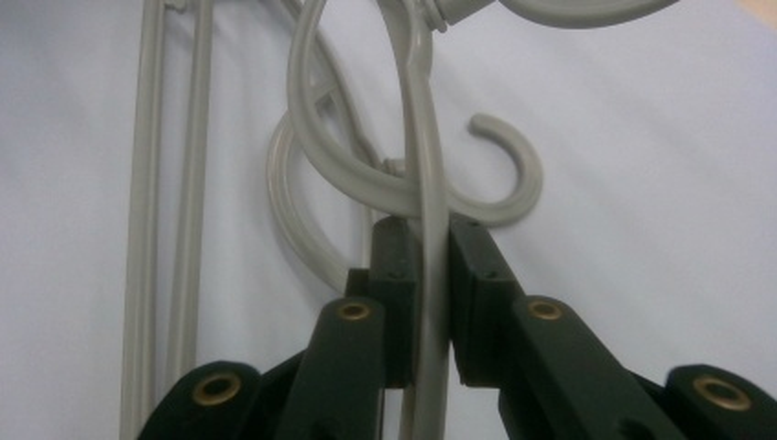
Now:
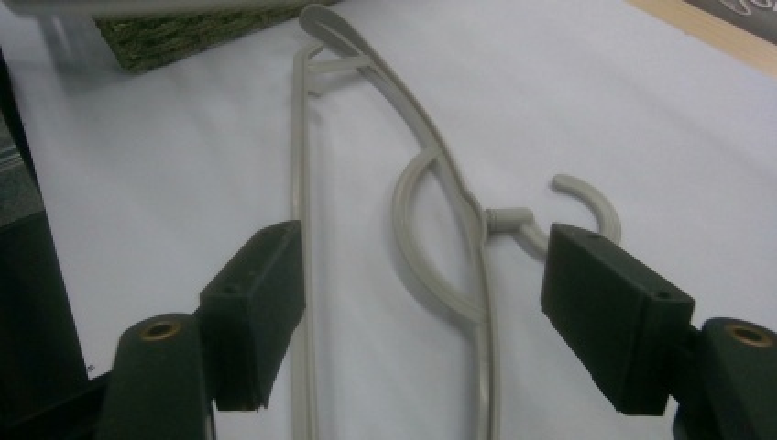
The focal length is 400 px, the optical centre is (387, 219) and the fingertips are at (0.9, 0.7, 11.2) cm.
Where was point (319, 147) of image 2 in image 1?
[184, 73]
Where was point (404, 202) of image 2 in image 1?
[285, 152]
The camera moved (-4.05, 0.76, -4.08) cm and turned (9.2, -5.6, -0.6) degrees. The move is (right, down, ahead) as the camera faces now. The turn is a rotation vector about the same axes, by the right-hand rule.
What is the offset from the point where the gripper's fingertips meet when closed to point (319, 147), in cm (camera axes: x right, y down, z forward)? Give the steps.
Match in image 1: (184, 73)
Lens distortion: small
With the camera's turn undone = (184, 73) rotated by (-9.2, 5.6, 0.6) degrees = (239, 145)
Disparity in x = 239 - 319 = -80 px
Pixels from centre = 239 - 387 = -148 px
Depth = (focal length · move right - pixels from centre · move ahead) / disparity = (400 · (-4.05) - (-148) · (-4.08)) / (-80) = (-1620 - 603.84) / (-80) = -2223.84 / (-80) = 27.8 cm
Right of the camera = (x - centre x) · depth / focal length = (319 - 387) · 27.8 / 400 = -4.7 cm
Down from the camera = (y - centre y) · depth / focal length = (147 - 219) · 27.8 / 400 = -5.0 cm
From the fingertips = (right, down, depth) - fingertips = (-4.7, -5.0, 27.8) - (0.9, 0.7, 11.2) = (-5.6, -5.7, 16.6) cm
If I closed now, would that point be between the fingertips? no
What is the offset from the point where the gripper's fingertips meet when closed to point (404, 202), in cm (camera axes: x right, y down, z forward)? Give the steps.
Match in image 1: (285, 152)
Lens distortion: small
With the camera's turn undone = (285, 152) rotated by (-9.2, 5.6, 0.6) degrees = (327, 217)
Disparity in x = 327 - 404 = -77 px
Pixels from centre = 327 - 387 = -60 px
Depth = (focal length · move right - pixels from centre · move ahead) / disparity = (400 · (-4.05) - (-60) · (-4.08)) / (-77) = (-1620 - 244.8) / (-77) = -1864.8 / (-77) = 24.2 cm
Right of the camera = (x - centre x) · depth / focal length = (404 - 387) · 24.2 / 400 = 1.0 cm
Down from the camera = (y - centre y) · depth / focal length = (202 - 219) · 24.2 / 400 = -1.0 cm
From the fingertips = (right, down, depth) - fingertips = (1.0, -1.0, 24.2) - (0.9, 0.7, 11.2) = (0.1, -1.7, 13.0) cm
If I closed now, would that point be between the fingertips? no
